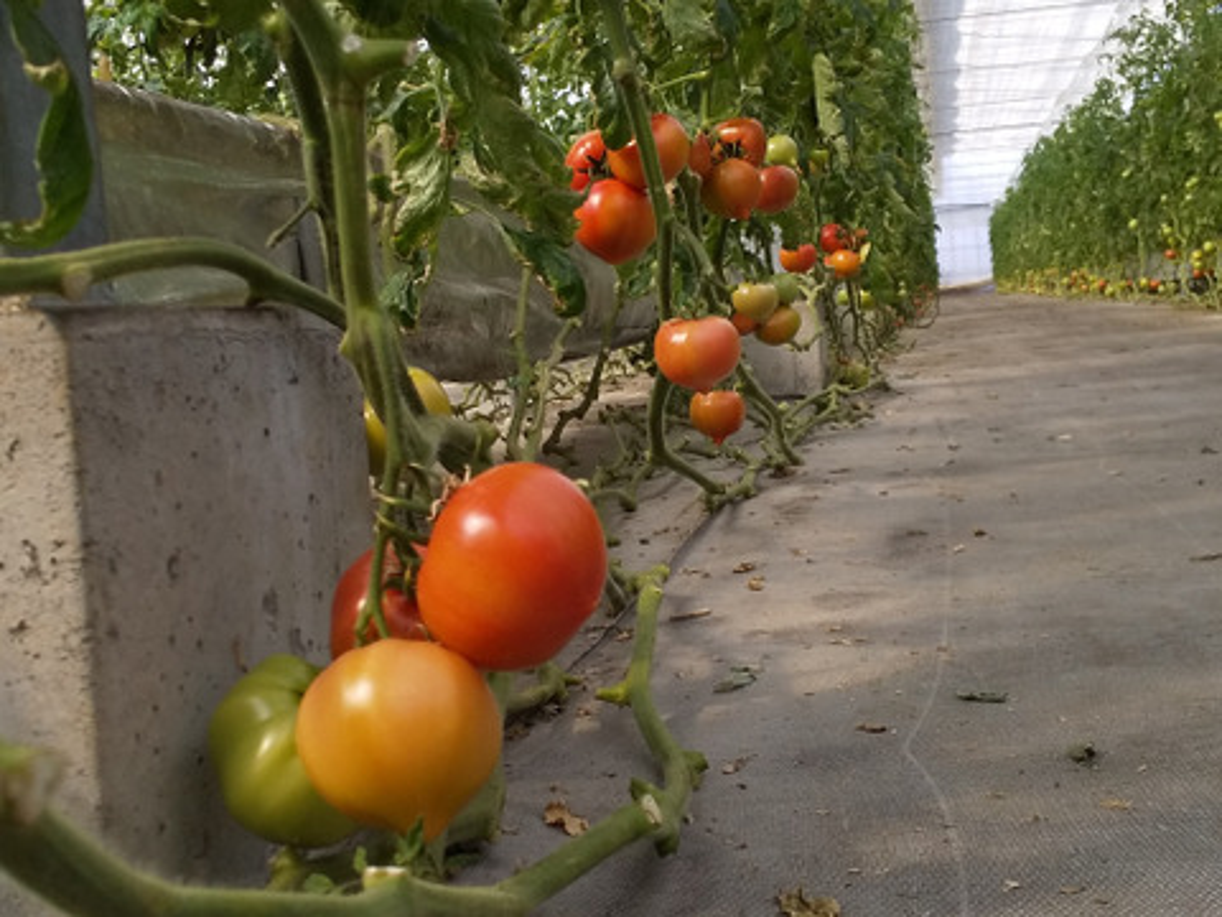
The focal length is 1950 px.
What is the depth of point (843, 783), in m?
1.036
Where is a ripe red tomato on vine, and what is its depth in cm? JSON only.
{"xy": [512, 566], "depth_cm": 70.5}
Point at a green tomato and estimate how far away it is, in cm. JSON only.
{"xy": [271, 757], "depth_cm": 76.8}
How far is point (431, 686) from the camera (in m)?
0.714
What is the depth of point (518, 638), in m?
0.719
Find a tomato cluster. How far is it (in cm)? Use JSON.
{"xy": [418, 671], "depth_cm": 71.6}
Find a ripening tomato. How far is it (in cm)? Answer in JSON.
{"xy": [400, 734], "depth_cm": 70.5}
